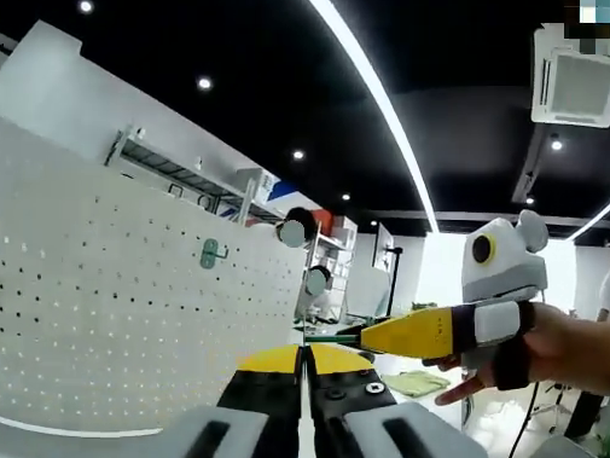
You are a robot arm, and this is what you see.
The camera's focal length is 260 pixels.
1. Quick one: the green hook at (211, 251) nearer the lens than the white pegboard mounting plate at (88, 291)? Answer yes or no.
no
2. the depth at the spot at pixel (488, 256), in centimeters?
16.3 cm
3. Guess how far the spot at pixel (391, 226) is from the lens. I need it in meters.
5.519 m
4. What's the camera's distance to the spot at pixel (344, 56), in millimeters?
1906 mm
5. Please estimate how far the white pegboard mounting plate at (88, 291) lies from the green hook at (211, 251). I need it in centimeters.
19.0 cm
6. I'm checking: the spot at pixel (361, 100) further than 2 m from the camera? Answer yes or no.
yes
